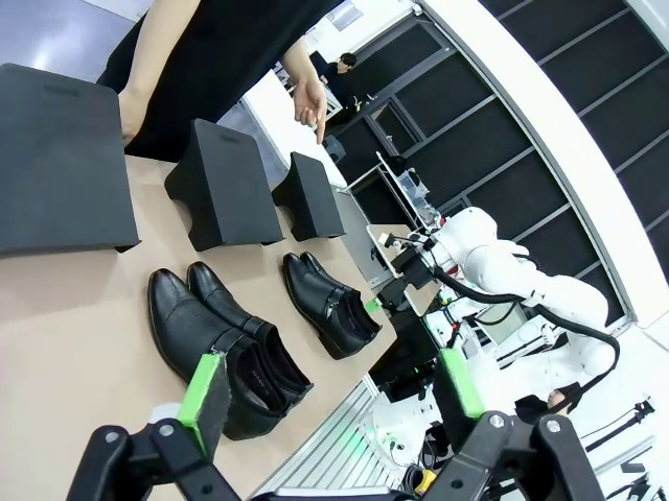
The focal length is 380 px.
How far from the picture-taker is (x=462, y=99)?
13.283 ft

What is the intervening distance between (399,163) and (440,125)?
27.07 inches

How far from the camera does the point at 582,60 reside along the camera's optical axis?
3.130 meters

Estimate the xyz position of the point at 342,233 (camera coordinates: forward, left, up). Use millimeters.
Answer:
(1158, -25, 70)

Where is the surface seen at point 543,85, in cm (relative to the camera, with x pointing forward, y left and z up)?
(342.6, -229.3, 188.1)

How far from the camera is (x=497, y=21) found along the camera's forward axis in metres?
3.535

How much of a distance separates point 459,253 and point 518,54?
3.987 m

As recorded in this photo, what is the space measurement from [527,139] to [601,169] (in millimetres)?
935

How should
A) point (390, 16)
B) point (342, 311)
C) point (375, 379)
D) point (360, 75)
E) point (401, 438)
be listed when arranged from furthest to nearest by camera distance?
1. point (360, 75)
2. point (390, 16)
3. point (375, 379)
4. point (401, 438)
5. point (342, 311)

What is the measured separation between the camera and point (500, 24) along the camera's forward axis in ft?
11.570

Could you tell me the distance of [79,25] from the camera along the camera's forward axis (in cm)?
178.9

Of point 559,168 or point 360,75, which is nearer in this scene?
point 559,168

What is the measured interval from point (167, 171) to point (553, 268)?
4.159 metres

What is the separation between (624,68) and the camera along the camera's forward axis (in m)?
2.892

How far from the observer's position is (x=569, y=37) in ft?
10.369

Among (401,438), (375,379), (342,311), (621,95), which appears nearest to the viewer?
(342,311)

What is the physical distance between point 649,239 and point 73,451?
177.41 inches

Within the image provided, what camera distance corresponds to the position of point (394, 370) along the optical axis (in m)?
2.126

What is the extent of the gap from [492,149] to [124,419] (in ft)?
14.474

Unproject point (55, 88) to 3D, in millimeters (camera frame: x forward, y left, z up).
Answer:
(363, 362, 219)

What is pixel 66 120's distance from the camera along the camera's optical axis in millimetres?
378

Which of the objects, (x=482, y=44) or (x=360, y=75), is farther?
(x=360, y=75)
